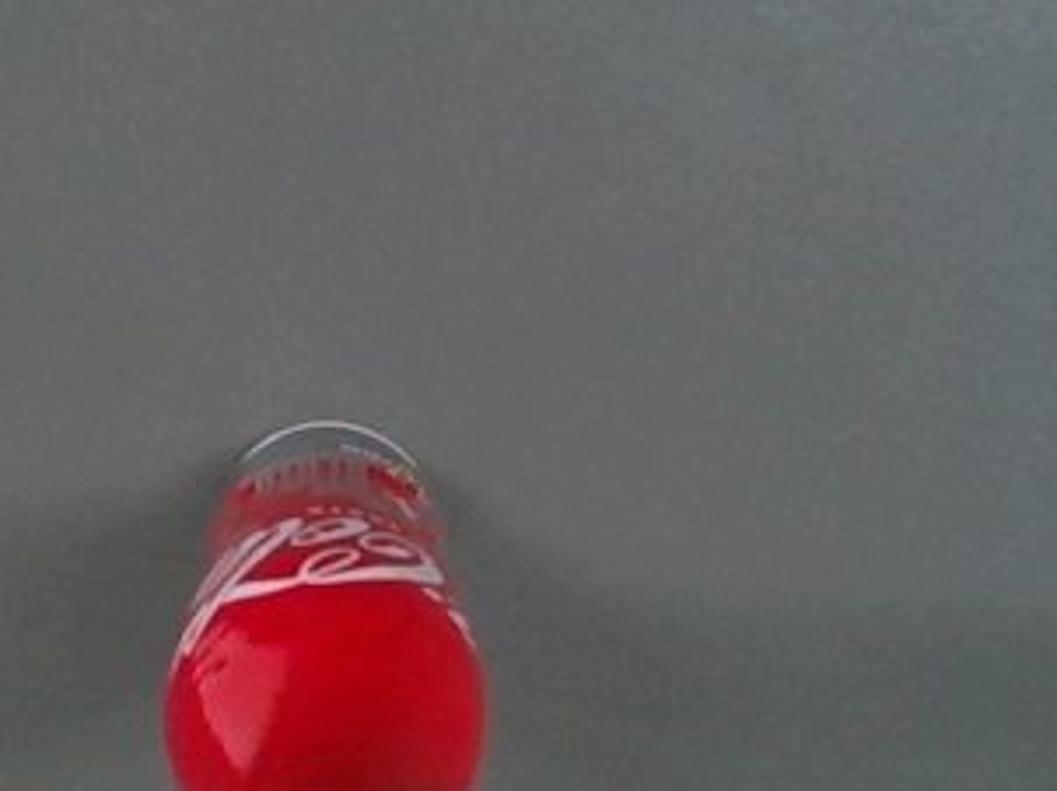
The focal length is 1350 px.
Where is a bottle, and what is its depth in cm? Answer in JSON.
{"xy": [323, 698], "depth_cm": 18.8}
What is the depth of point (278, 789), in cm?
17.3
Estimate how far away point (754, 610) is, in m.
0.329
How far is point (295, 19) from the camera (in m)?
0.297
